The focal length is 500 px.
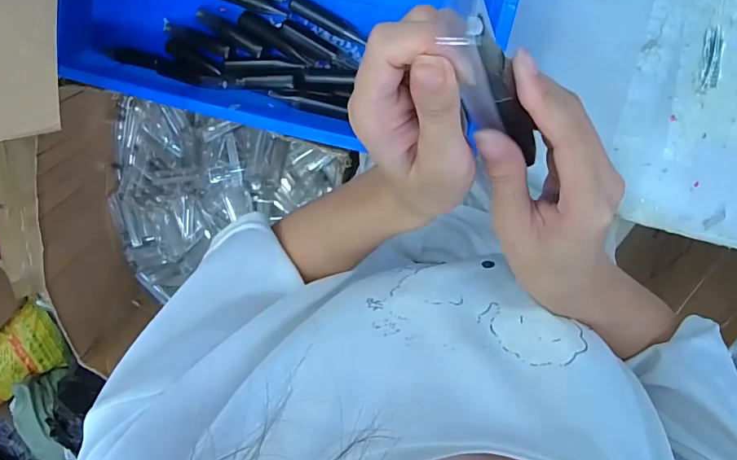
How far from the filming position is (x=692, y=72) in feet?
1.60

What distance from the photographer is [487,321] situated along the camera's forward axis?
28.2cm

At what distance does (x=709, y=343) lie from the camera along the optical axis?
0.959 ft

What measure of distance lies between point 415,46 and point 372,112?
0.04 m

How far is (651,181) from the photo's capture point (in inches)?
22.05

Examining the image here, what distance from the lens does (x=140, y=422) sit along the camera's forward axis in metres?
0.21

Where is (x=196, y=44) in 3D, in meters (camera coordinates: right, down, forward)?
(-0.212, -0.213, 0.546)

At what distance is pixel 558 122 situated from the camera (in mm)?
186

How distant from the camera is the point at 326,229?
1.049ft

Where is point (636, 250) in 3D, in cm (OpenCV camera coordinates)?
(77.1, 8.8, 131.2)

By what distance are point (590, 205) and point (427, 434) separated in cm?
12.5

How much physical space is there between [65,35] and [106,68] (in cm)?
10.0

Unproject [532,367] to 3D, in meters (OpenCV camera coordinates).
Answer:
(0.087, 0.078, 0.258)

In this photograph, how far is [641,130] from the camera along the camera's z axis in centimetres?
53.4

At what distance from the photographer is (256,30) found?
530 millimetres
